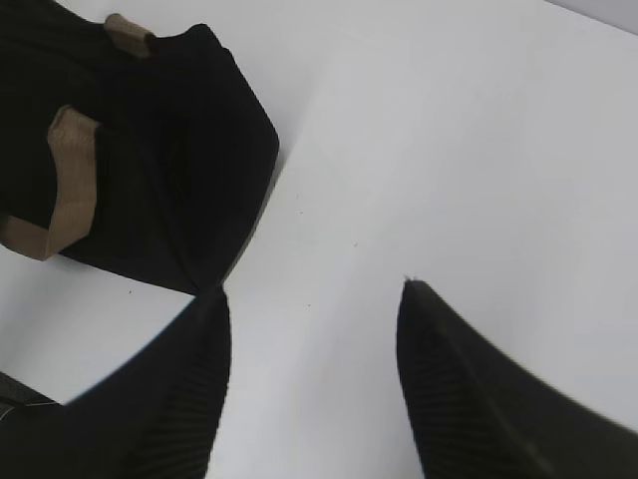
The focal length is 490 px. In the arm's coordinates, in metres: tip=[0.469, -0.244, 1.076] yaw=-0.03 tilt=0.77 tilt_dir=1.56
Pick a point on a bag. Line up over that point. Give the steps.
Bag: at (169, 151)
Where the gripper would land: (318, 373)
Gap right in the picture ≈ -0.087 m
Gap up in the picture ≈ 0.122 m
Picture right, in the arm's axes = (cos(yaw), sin(yaw)) = (cos(-0.03), sin(-0.03)) = (1.000, -0.030)
Picture up, in the arm's axes = (-sin(yaw), cos(yaw)) = (0.030, 1.000)
Move = gap right · picture right + gap up · picture up = -0.087 · (1.000, -0.030) + 0.122 · (0.030, 1.000) = (-0.083, 0.125) m
New position = tip + move = (0.469, -0.244) + (-0.083, 0.125) = (0.386, -0.119) m
Length of the move = √((-0.083)² + 0.125²) = 0.150 m
Already lined up (within 0.02 m)? 0.150 ≥ 0.02, so no
